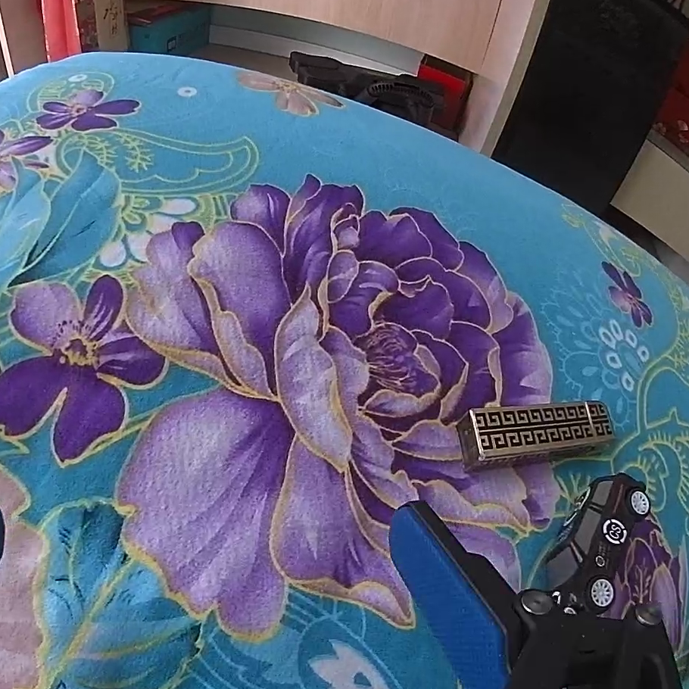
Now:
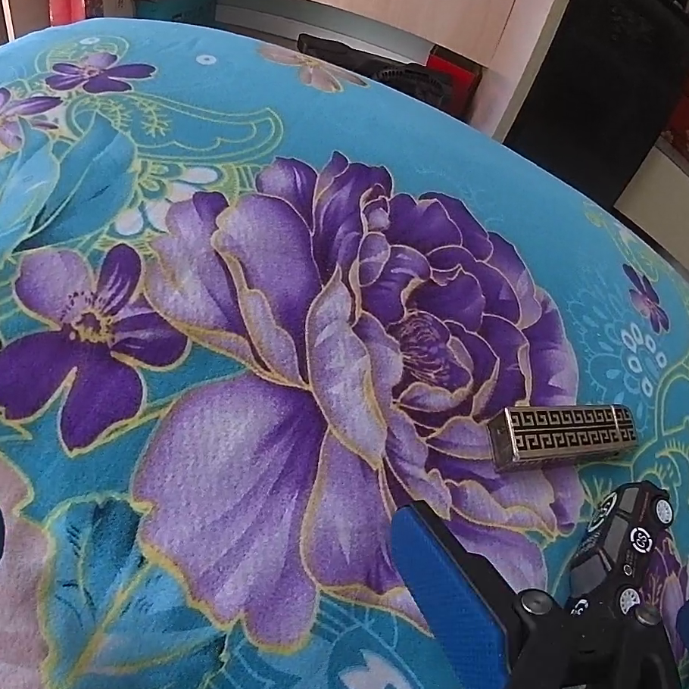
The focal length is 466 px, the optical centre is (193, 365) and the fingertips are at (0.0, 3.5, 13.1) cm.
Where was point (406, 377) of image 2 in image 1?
[372, 385]
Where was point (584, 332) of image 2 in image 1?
[559, 332]
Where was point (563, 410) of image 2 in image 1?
[532, 408]
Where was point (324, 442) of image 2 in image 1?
[291, 448]
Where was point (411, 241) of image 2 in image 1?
[380, 257]
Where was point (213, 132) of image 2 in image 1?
[192, 164]
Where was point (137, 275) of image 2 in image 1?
[119, 303]
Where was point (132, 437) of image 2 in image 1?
[117, 448]
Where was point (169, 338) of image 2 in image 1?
[149, 359]
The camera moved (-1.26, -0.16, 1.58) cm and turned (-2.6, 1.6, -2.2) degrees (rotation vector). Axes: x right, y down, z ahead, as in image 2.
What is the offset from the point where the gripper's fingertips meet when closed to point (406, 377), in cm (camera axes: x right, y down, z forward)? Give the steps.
Match in image 1: (372, 385)
Lens distortion: too large to triangulate
Estimated depth ≈ 15.2 cm
Right of the camera ≈ 7.5 cm
Down from the camera ≈ 0.4 cm
Offset = (right, down, depth) − fingertips = (7.5, 0.4, 15.2) − (0.0, 3.5, 13.1) = (7.5, -3.1, 2.1) cm
Between the fingers? no
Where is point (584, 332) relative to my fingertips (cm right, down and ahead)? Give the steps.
Match in image 1: (559, 332)
Lens distortion: too large to triangulate
Estimated depth ≈ 16.5 cm
Right of the camera ≈ 18.8 cm
Down from the camera ≈ -1.6 cm
Offset = (right, down, depth) − fingertips = (18.8, -1.6, 16.5) − (0.0, 3.5, 13.1) = (18.8, -5.1, 3.4) cm
Between the fingers? no
